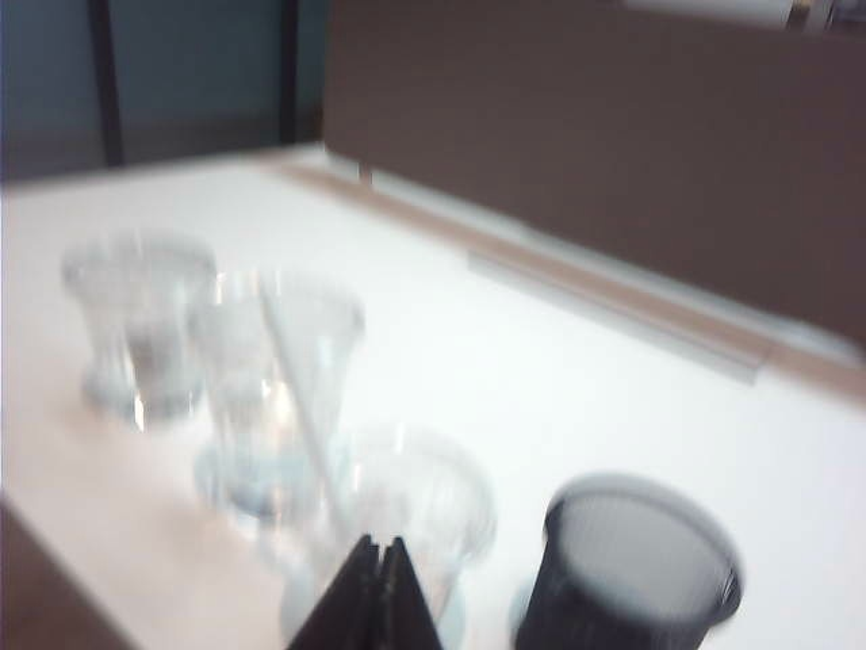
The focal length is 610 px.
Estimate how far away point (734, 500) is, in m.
0.472
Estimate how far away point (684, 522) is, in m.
0.306
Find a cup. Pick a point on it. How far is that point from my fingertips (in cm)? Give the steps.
Where the fingertips would meet: pixel (383, 562), depth ≈ 9.6 cm
Cup: pixel (639, 574), depth ≈ 29.7 cm
Ahead = object depth − fingertip depth = 29.7 − 9.6 = 20.1 cm
Right of the fingertips ≈ 10.4 cm
Down from the fingertips ≈ 8.4 cm
Distance = √(ahead² + right² + down²) = √(20.1² + 10.4² + 8.4²) = 24.1 cm
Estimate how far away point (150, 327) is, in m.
0.407
